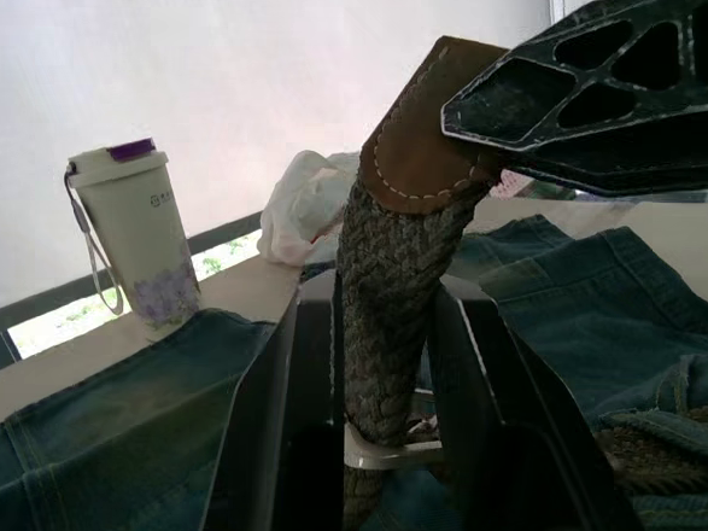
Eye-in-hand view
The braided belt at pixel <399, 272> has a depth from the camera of 9.5 centimetres.
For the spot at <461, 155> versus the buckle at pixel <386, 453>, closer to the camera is the spot at <461, 155>.
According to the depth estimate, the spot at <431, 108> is 9.0 centimetres from the camera.
